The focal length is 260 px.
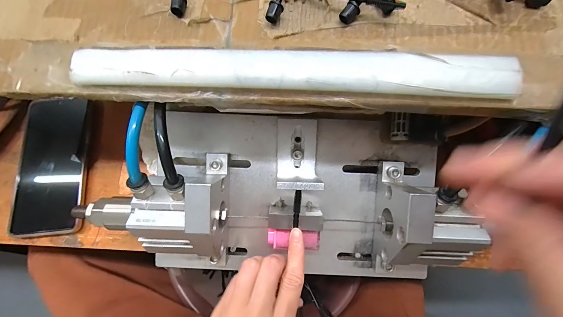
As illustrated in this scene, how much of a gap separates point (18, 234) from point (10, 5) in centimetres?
23.6

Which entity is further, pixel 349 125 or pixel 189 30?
pixel 349 125

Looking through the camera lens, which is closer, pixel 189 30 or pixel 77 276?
pixel 189 30

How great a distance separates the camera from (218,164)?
244 millimetres

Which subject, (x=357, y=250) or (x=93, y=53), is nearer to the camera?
(x=93, y=53)

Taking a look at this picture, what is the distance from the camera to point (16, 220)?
11.50 inches

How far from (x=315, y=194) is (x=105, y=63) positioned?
0.201 metres

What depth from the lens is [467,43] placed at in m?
0.179

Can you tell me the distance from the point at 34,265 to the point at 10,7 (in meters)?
0.332

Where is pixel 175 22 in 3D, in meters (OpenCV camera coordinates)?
(-0.080, -0.102, 0.196)

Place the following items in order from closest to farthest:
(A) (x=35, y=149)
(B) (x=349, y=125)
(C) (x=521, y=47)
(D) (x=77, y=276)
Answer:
1. (C) (x=521, y=47)
2. (B) (x=349, y=125)
3. (A) (x=35, y=149)
4. (D) (x=77, y=276)

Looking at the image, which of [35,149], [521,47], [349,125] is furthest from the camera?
[35,149]

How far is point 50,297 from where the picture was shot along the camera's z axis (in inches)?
13.46

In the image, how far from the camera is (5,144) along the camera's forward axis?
0.327 metres

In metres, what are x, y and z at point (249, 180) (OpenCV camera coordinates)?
(-0.032, 0.022, 0.260)

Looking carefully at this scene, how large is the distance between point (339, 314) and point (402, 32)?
0.418 meters

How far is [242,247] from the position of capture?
263mm

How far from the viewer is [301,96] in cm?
17.6

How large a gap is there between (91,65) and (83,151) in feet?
0.603

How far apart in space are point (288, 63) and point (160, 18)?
0.109m

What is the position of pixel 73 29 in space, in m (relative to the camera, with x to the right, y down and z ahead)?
(-0.158, -0.098, 0.198)

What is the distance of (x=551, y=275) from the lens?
94 mm

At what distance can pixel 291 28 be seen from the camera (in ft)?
0.625
